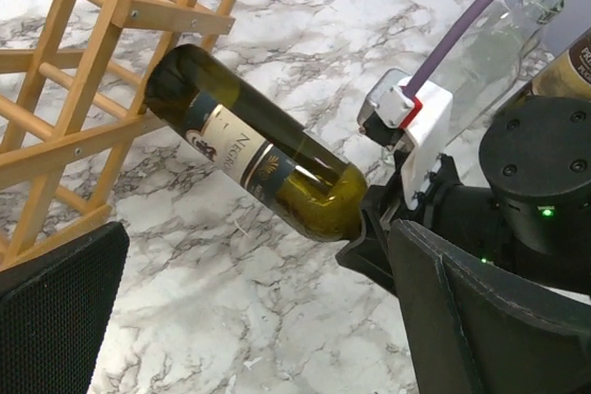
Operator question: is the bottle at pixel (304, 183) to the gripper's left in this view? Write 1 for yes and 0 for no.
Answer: 0
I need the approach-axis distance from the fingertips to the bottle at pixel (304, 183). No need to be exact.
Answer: 14cm.
